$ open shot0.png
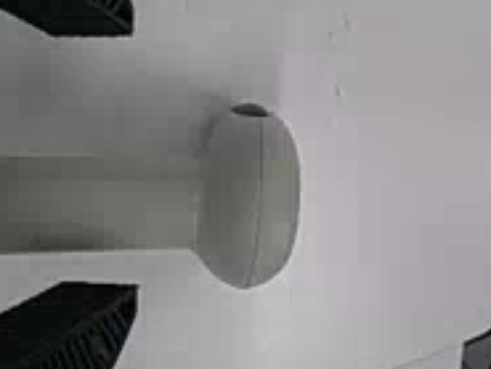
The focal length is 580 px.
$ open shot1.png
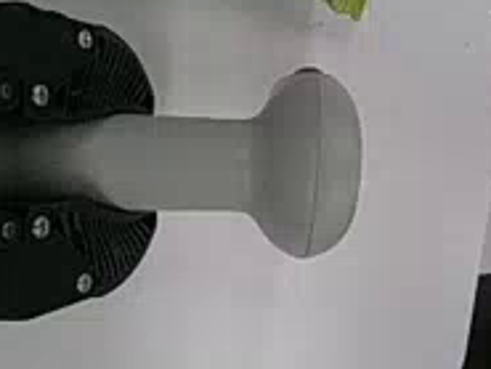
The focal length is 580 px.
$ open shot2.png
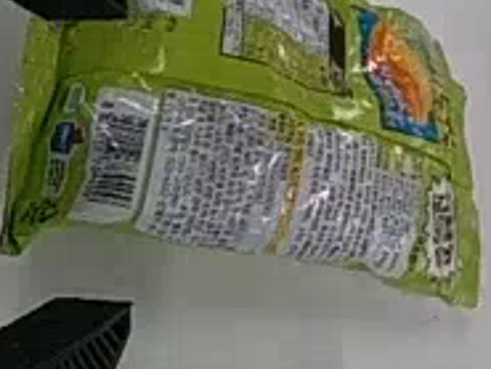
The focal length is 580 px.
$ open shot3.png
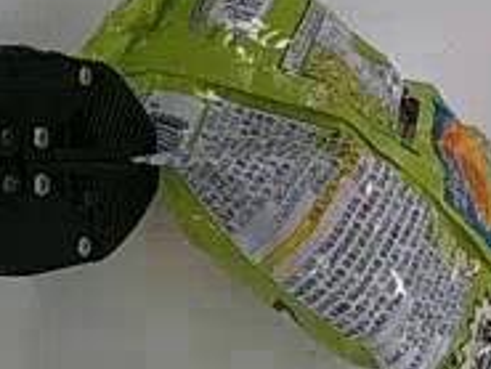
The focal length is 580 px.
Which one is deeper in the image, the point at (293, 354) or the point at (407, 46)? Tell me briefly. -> The more distant is the point at (407, 46).
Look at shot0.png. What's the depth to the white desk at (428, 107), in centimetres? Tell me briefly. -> 34.2 centimeters or so.
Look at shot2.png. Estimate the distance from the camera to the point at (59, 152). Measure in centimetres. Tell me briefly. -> Somewhere near 21.1 centimeters.
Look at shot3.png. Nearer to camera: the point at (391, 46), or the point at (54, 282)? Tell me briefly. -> That's the point at (54, 282).
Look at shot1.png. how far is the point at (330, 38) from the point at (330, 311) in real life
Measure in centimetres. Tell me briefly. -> I get 17.4 centimeters.
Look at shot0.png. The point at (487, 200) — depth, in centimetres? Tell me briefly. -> The depth is 39.7 centimeters.
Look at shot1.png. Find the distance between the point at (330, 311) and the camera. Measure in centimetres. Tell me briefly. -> 37.6 centimeters from the camera.
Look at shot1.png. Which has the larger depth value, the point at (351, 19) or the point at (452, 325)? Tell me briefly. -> Probably the point at (452, 325).
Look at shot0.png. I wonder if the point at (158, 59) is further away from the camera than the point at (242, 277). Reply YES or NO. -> YES.
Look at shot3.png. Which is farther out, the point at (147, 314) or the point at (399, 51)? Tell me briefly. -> The point at (399, 51) is the farther one.
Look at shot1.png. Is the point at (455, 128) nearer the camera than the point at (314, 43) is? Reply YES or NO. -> NO.
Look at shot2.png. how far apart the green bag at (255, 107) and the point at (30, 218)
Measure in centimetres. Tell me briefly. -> They're about 8.7 centimeters apart.
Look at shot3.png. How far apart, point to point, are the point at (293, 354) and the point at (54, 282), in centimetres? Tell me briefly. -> 10.7 centimeters or so.
